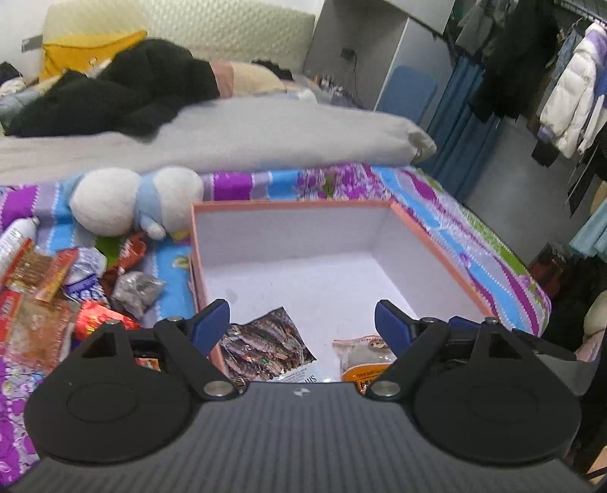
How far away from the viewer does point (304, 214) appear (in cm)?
41.8

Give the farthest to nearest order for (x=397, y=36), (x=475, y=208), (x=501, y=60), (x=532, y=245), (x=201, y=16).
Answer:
(x=475, y=208), (x=532, y=245), (x=397, y=36), (x=201, y=16), (x=501, y=60)

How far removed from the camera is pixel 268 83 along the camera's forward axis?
1044 mm

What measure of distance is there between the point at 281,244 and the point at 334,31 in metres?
1.989

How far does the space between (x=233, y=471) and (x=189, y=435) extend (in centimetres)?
1.3

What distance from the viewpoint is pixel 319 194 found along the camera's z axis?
0.630 meters

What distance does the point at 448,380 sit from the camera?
5.7 cm

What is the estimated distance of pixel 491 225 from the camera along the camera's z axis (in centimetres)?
197.9

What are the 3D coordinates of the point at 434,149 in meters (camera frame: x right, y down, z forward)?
(0.542, -0.365, 1.043)

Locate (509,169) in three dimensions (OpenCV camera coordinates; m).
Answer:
(1.627, -0.541, 1.750)

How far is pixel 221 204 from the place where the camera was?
35.1 cm

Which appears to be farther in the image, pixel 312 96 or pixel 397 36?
pixel 397 36

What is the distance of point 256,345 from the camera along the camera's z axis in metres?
0.324

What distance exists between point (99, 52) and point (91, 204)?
4.594 ft

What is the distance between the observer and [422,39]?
1513 millimetres

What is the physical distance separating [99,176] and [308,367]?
40.6cm
